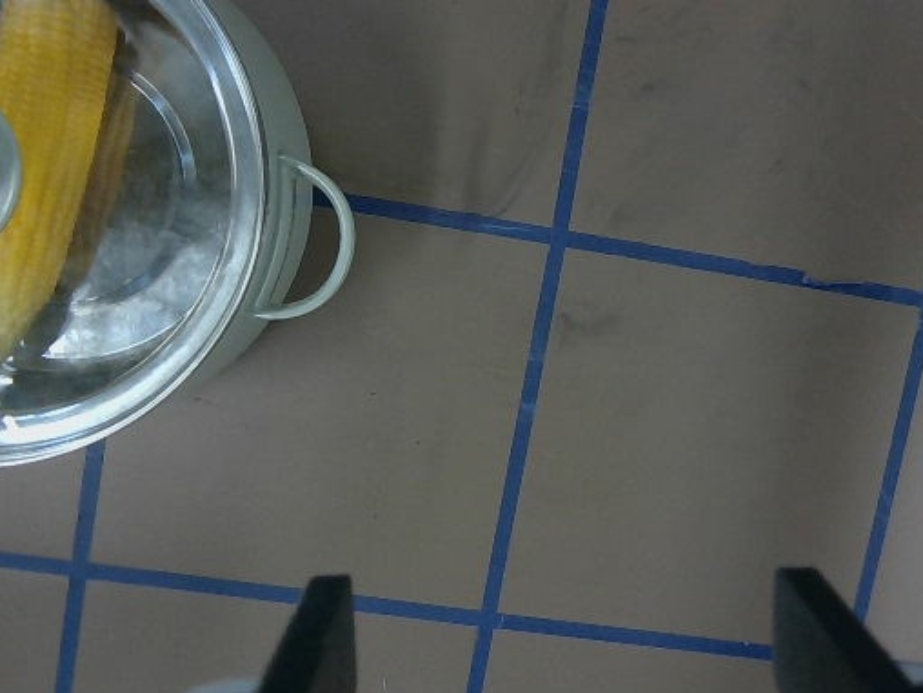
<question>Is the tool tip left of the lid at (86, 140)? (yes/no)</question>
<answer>no</answer>
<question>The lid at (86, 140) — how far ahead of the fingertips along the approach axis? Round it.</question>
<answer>approx. 24 cm</answer>
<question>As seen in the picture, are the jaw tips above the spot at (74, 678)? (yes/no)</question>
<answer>yes</answer>
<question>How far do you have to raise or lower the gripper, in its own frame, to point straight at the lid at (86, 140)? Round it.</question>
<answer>11 cm up</answer>
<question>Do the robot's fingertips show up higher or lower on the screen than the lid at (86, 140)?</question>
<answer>lower</answer>
